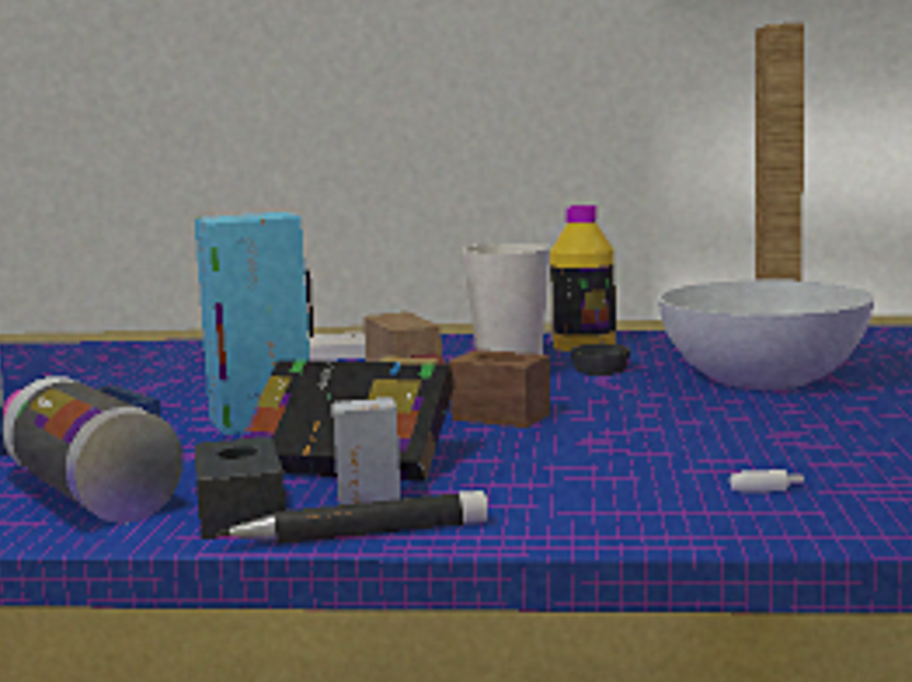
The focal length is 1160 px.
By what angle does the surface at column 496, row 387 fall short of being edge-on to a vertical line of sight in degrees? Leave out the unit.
0
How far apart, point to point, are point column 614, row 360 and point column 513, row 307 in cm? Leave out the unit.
10.0
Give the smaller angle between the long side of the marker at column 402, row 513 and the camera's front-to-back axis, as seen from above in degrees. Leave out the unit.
79
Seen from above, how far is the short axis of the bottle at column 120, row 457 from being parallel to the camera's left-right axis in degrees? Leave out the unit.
38
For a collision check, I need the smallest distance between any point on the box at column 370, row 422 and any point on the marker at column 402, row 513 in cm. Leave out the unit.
3.6
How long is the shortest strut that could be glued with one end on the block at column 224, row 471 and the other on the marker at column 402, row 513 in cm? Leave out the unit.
1.0
